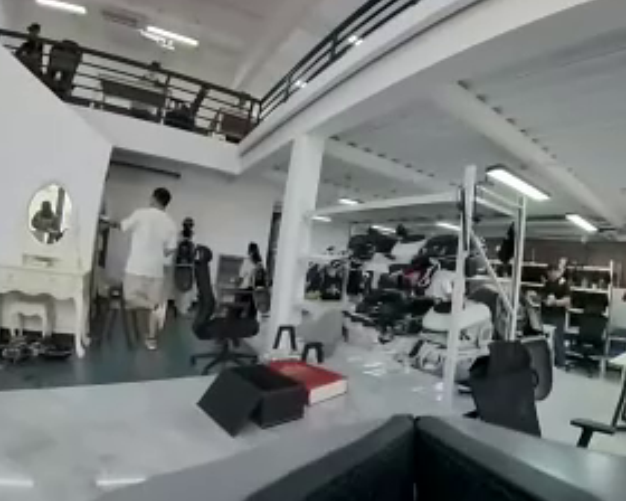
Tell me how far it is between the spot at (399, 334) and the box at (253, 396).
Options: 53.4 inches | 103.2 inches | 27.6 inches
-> 53.4 inches
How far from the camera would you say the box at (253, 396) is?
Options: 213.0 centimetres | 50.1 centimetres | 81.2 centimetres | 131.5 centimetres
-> 81.2 centimetres
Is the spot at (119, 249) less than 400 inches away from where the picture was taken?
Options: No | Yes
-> Yes
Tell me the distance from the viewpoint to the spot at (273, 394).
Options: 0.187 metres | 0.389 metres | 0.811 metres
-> 0.811 metres
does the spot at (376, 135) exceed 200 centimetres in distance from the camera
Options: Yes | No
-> Yes
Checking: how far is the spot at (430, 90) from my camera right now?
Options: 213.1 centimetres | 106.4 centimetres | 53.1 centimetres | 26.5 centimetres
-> 213.1 centimetres
